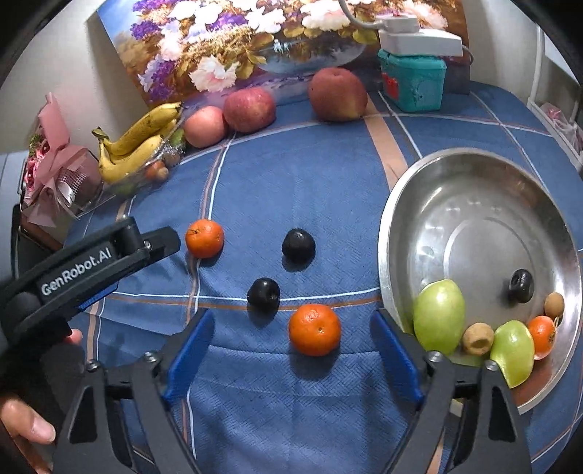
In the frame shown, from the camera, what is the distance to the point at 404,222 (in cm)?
16.0

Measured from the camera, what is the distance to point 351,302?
163mm

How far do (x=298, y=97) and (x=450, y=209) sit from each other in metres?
0.289

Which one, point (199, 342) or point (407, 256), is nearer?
point (199, 342)

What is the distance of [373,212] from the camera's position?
0.186 m

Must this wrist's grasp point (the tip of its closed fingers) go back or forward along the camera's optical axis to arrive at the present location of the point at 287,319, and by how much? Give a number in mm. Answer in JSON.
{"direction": "forward", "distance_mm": 43}

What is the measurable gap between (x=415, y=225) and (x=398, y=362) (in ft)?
0.426

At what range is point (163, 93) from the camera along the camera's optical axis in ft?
0.926

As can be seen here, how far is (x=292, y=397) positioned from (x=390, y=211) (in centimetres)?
15.9

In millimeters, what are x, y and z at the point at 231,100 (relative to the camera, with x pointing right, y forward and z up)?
(-85, 261, 216)

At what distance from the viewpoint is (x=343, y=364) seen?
14.5 centimetres

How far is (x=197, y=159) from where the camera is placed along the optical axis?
308mm

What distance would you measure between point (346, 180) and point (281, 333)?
15.3 cm

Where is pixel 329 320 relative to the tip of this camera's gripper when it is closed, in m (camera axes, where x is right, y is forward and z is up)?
(0.025, 0.011, -0.010)

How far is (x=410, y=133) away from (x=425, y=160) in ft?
0.275

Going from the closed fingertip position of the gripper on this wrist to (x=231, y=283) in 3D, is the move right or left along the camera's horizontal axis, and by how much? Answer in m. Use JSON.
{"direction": "left", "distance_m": 0.056}

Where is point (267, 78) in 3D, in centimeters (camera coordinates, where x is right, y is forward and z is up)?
(-3.7, 28.0, 27.5)

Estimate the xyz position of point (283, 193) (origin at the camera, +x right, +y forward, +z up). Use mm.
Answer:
(-7, 225, 59)

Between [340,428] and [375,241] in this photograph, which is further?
[375,241]

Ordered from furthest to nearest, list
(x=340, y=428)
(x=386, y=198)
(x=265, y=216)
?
(x=265, y=216), (x=386, y=198), (x=340, y=428)

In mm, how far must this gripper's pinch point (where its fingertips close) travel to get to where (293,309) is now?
46

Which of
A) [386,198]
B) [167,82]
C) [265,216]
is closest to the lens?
[386,198]

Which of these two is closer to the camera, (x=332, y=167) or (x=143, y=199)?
(x=332, y=167)

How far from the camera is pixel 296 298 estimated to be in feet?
0.582

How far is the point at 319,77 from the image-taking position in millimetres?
215

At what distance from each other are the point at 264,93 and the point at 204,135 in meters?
0.110

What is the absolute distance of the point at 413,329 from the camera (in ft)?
0.423
